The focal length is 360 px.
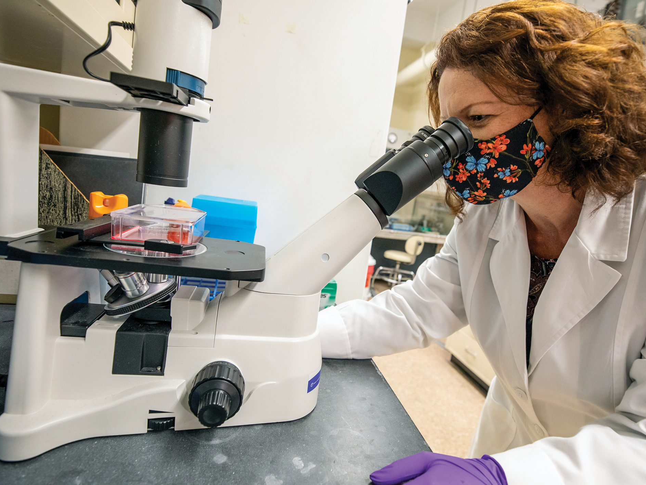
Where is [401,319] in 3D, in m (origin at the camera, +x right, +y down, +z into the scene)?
(0.20, 0.19, 0.87)

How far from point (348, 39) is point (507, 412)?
1.26 meters

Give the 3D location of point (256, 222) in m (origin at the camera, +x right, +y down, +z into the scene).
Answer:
(-0.21, -0.06, 1.18)

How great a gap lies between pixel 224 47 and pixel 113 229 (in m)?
0.79

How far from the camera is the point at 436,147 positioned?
0.56 meters

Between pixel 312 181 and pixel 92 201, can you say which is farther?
pixel 312 181

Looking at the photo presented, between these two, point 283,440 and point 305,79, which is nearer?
point 283,440

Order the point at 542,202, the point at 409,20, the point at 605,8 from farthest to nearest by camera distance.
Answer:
the point at 409,20 > the point at 605,8 > the point at 542,202

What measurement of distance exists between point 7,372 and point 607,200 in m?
1.15

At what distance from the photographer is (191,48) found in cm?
54

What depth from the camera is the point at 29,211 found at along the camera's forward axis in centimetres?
62

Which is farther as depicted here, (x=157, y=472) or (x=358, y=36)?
(x=358, y=36)

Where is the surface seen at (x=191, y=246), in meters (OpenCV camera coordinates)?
(-0.22, 0.01, 0.62)

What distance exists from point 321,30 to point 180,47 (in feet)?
2.67

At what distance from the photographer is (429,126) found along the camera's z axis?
0.68m

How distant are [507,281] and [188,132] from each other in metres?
0.73

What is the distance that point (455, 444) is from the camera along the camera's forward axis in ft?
6.07

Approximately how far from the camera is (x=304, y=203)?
4.15 feet

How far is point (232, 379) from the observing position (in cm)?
51

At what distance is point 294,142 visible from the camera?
123 centimetres

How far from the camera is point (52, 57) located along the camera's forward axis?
32.3 inches

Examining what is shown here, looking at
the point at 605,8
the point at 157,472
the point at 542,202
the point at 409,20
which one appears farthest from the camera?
the point at 409,20

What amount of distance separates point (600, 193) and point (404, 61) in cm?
495
